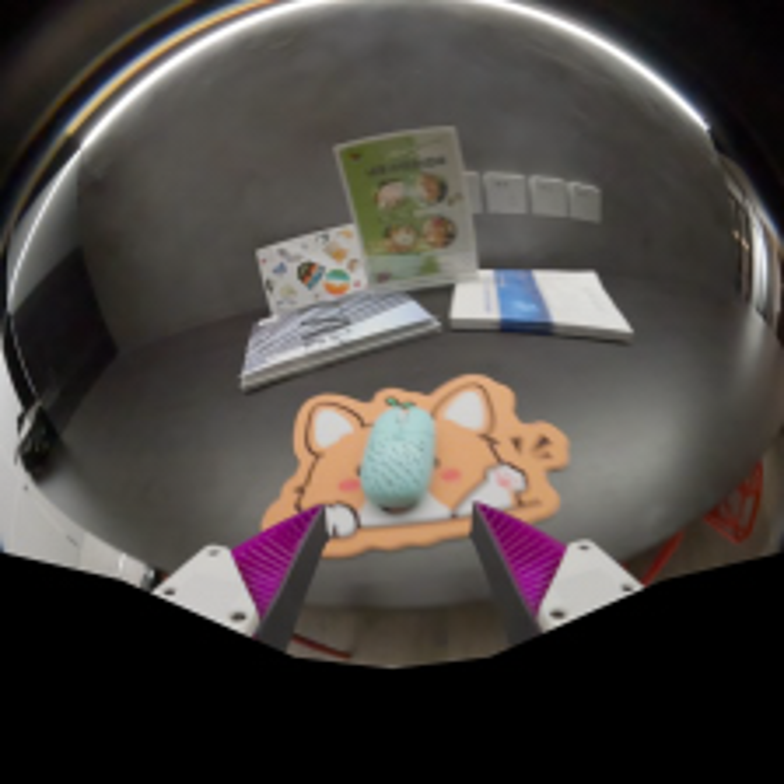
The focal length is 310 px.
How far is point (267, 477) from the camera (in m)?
0.28
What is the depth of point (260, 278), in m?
0.62
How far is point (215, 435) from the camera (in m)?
0.34
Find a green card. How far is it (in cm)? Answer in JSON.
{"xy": [407, 194], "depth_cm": 45.7}
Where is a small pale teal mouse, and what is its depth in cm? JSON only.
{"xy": [397, 470], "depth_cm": 22.6}
